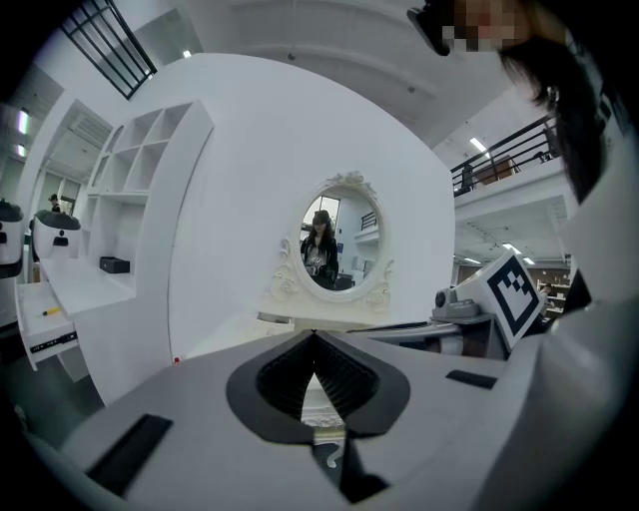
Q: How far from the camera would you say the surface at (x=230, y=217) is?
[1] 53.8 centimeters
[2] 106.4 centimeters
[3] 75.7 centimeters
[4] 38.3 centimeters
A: [3]
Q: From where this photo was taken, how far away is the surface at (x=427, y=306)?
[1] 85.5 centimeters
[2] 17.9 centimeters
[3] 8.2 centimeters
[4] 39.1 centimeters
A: [1]
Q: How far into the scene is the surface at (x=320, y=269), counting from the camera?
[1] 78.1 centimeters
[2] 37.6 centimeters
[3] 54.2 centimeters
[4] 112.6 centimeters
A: [1]
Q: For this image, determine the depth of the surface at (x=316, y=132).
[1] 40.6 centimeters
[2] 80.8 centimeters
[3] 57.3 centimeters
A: [2]
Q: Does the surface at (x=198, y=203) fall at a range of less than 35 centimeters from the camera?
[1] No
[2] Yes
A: [1]
